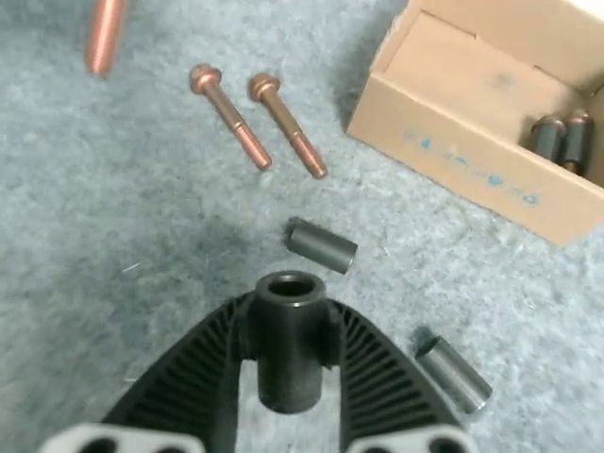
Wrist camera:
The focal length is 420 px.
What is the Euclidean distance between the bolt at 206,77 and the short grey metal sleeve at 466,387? 22.0 cm
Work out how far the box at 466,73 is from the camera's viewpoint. 31.7 cm
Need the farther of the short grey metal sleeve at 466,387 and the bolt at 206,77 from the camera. the bolt
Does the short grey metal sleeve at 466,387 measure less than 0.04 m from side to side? yes
